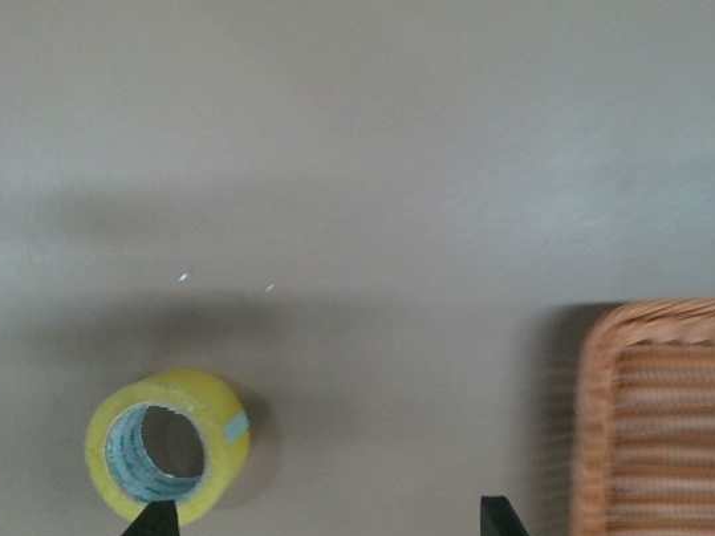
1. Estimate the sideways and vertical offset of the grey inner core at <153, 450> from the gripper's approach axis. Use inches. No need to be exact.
6 inches left, 3 inches down
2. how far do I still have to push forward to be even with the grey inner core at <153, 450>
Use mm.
around 228 millimeters
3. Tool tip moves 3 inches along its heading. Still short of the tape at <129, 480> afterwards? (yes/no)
yes
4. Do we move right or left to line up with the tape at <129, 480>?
left
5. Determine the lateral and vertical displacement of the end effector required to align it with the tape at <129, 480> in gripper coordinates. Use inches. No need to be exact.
6 inches left, 3 inches down
